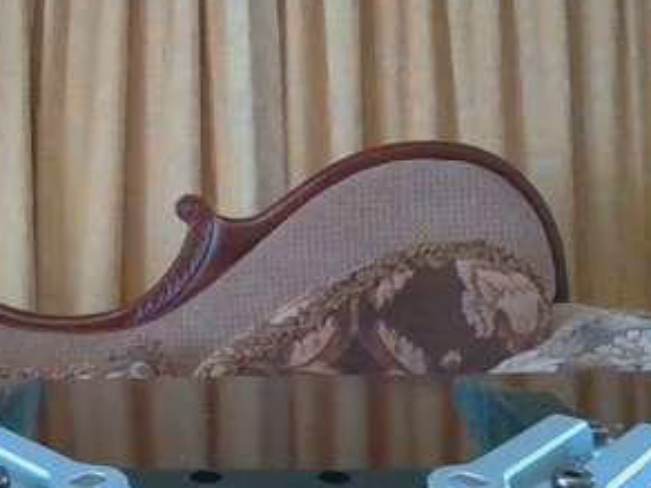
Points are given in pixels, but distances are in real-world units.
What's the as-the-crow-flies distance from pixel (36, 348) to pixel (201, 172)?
The distance from pixel (36, 348) to pixel (201, 172) is 0.80 m.
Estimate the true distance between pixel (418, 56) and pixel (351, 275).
The actual distance between pixel (418, 56) and pixel (351, 275) is close to 1.04 m.
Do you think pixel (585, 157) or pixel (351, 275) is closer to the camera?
For pixel (585, 157) versus pixel (351, 275), closer to the camera is pixel (351, 275).
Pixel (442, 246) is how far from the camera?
Looking through the camera, pixel (442, 246) is about 1.73 m away.
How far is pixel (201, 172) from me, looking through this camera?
Along the camera's viewing axis, pixel (201, 172) is 2.44 m out.
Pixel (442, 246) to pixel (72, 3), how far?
Pixel (442, 246) and pixel (72, 3) sit about 1.36 m from each other.
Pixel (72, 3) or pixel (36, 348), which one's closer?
Weighing pixel (36, 348) against pixel (72, 3) for camera distance, the nearer is pixel (36, 348).
